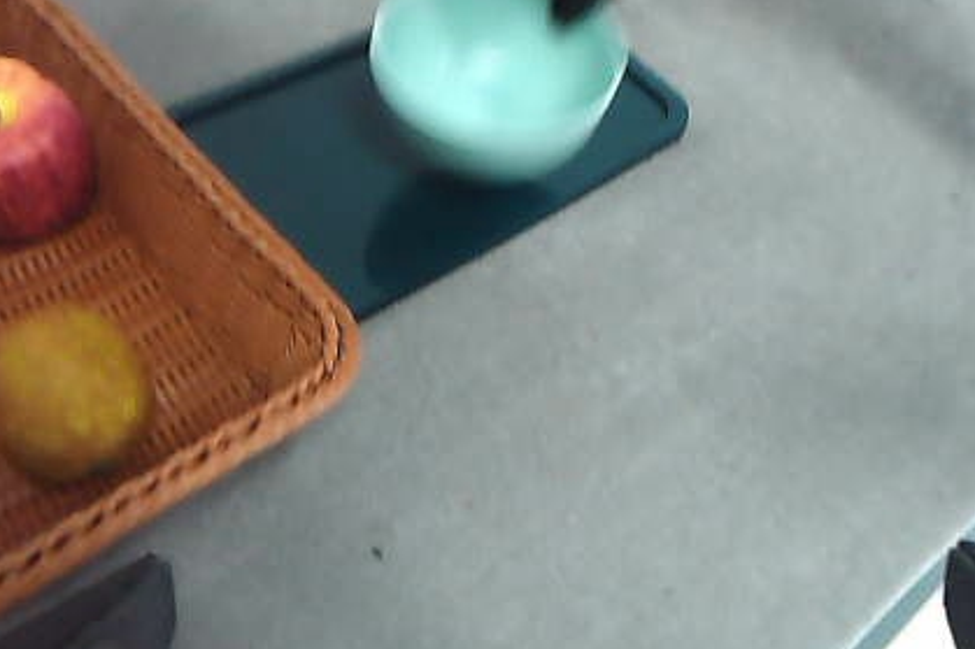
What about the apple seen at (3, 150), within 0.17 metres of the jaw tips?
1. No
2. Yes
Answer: 1. No
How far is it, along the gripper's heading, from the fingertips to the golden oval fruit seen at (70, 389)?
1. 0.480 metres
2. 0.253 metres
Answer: 2. 0.253 metres
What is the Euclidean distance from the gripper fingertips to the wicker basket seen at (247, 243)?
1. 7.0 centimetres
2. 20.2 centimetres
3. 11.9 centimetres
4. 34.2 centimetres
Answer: 4. 34.2 centimetres
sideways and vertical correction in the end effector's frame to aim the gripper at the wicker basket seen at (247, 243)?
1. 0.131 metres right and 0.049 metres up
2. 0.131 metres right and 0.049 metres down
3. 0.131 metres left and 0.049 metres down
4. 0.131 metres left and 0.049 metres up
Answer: 3. 0.131 metres left and 0.049 metres down
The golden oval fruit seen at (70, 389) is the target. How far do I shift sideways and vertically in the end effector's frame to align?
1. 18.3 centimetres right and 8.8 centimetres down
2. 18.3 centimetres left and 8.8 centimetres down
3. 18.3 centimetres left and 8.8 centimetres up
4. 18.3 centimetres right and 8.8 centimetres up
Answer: 2. 18.3 centimetres left and 8.8 centimetres down
